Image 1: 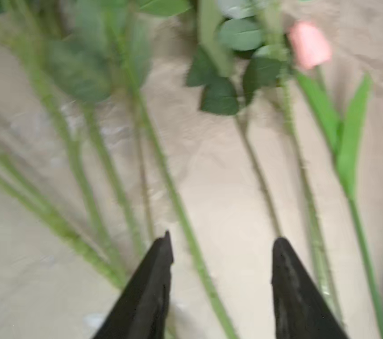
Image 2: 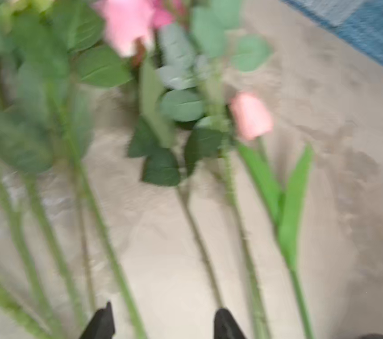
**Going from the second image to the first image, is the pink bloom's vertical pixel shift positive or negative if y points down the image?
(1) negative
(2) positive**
1

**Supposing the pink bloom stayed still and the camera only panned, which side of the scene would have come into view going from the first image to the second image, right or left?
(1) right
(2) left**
1

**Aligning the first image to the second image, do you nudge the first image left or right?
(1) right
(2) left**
2

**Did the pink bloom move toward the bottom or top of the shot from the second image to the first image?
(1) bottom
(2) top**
2

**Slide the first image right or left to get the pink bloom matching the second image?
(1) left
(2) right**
1

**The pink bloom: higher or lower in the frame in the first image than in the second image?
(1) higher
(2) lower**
1

